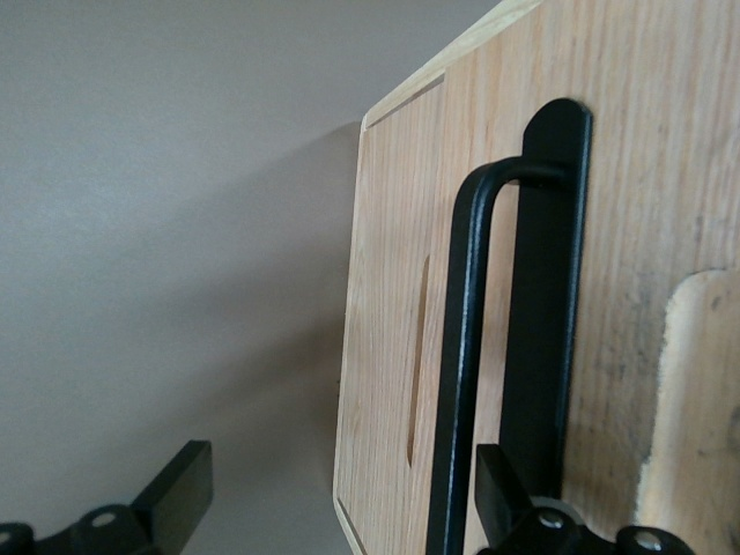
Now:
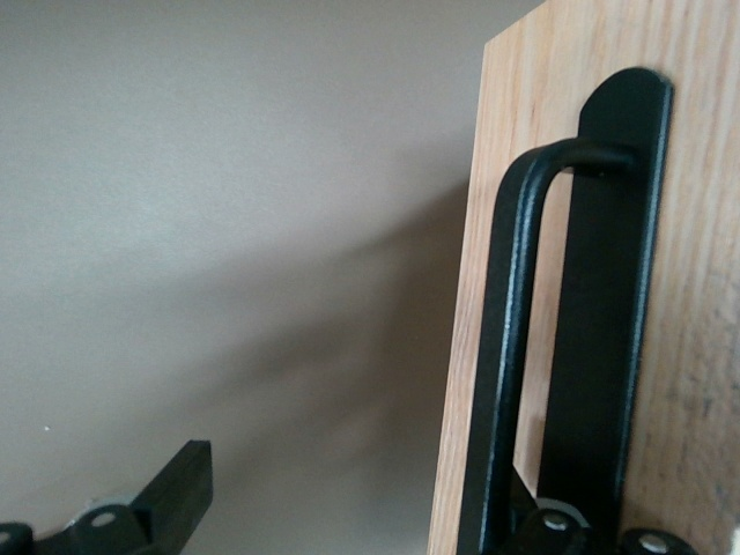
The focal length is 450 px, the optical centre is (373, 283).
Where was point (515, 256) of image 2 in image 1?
moved
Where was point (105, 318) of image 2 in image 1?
out of view
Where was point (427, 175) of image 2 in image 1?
[224, 156]
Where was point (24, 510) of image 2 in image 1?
out of view
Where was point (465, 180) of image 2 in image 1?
[271, 163]
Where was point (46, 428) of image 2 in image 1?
out of view
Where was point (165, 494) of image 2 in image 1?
on the gripper
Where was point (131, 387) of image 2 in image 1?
out of view
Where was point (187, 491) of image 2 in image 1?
on the gripper
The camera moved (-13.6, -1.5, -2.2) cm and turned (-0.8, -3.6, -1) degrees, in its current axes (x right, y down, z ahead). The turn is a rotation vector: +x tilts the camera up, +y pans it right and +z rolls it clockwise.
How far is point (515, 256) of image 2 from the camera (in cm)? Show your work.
Same point in image 1: it moved, so can't triangulate
Depth by eye ≈ 10.2 cm
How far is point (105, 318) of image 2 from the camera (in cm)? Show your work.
Same point in image 1: out of view, so can't triangulate
Depth by eye ≈ 31.2 cm
